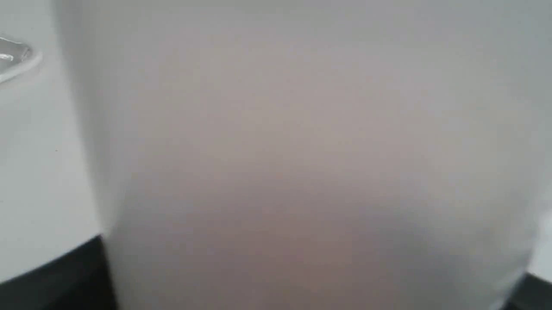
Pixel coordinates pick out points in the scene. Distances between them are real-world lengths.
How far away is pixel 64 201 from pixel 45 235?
20 millimetres

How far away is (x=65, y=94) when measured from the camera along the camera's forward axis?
0.248 m

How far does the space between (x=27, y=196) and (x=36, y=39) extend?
17.8 centimetres

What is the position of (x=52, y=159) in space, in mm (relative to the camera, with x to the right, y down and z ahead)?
(-114, 7, 198)

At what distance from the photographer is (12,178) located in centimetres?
18.4

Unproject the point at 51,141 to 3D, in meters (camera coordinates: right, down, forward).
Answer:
(-0.121, -0.002, 0.209)

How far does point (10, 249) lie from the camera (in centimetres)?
15.3

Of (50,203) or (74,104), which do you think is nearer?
(50,203)

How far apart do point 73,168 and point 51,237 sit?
0.045 m

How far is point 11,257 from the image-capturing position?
5.91 inches

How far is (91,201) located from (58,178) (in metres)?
0.023

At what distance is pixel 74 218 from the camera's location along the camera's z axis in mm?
170

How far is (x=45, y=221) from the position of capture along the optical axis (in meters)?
0.167

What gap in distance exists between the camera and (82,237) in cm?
16.4

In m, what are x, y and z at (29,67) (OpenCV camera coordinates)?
(-0.169, -0.054, 0.265)

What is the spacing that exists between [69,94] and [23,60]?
57 mm

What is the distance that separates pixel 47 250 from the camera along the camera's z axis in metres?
0.155

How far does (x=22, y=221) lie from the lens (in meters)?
0.165

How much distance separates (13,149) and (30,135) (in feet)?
0.045
